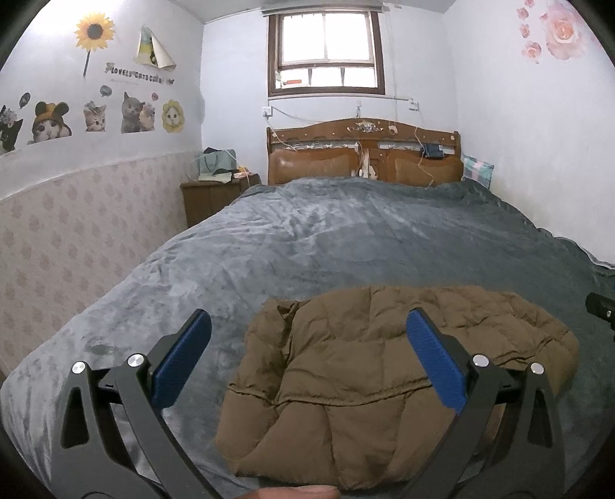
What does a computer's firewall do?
Filters network traffic to block unwanted connections.
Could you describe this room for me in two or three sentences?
This is a bedroom with a large bed and pale walls, one of them decorated with animal and flower stickers. A brown quilted item is spread out on the grey bedding, and there is a window high on the far wall. Two gripper fingers with blue pads reach in from the bottom of the view.
So how far away from us is the spot at x=130, y=232 in this picture, in millimetres? Tell me briefly.
I'd estimate 1308 mm.
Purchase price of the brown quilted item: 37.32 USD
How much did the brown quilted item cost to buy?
37.32 USD
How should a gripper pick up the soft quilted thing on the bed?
Pinch a fold of fabric and lift gently.
Please tell me whether the grey bed blanket near x=308, y=238 or the brown nightstand near x=215, y=196 is farther from the camera. Tell me briefly.
The brown nightstand is more distant.
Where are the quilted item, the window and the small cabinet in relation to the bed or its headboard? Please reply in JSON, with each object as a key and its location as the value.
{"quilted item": "on the bed", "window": "above the headboard", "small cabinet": "next to the bed, left of the headboard"}
Depth reading at the point near x=477, y=171, in millimetres? Tell me briefly.
The camera is 1478 mm from the point near x=477, y=171.
Give me the depth of the brown quilted puffer jacket near x=346, y=380. Use millimetres. Tell me briefly.
It's 224 mm away.
